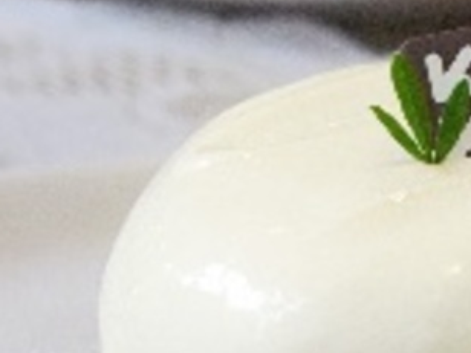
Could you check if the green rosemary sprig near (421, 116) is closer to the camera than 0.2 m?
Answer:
no
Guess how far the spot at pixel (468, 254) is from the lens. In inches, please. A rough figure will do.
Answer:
20
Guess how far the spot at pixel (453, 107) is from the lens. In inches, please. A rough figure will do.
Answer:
20
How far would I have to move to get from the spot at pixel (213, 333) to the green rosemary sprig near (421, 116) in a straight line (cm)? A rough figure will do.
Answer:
5
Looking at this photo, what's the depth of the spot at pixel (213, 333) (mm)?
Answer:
512
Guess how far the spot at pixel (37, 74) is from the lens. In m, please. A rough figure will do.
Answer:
0.79
